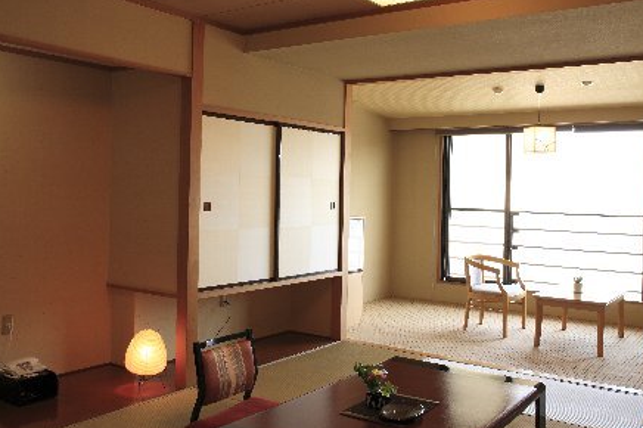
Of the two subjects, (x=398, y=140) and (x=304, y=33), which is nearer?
(x=304, y=33)

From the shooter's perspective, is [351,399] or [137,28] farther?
[137,28]

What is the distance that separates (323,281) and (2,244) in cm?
288

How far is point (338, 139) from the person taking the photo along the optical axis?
248 inches

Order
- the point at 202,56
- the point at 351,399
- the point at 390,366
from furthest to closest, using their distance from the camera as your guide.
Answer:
the point at 202,56 > the point at 390,366 > the point at 351,399

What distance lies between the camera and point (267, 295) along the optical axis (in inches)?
252

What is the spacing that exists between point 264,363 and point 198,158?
1.75m

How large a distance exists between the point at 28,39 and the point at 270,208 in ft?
7.51

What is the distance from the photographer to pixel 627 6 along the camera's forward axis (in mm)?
3657

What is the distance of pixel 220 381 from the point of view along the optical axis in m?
3.65

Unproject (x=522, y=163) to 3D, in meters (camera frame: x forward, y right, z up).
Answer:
(8.43, 2.42, 0.61)

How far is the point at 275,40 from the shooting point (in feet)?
16.1

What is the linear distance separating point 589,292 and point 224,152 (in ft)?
12.1

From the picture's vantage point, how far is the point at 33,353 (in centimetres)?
475

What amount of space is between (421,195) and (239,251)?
4319 mm

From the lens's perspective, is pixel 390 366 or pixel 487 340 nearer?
pixel 390 366

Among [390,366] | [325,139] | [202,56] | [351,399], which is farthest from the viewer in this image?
[325,139]

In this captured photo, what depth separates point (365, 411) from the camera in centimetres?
311

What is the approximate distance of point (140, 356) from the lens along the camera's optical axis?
4.57m

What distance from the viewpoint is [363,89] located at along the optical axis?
7.15m

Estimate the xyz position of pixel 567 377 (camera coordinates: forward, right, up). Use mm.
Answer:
(5278, 1868, -1242)

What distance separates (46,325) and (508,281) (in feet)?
17.7

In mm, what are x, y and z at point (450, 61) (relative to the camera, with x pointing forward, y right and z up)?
(5139, 943, 1115)
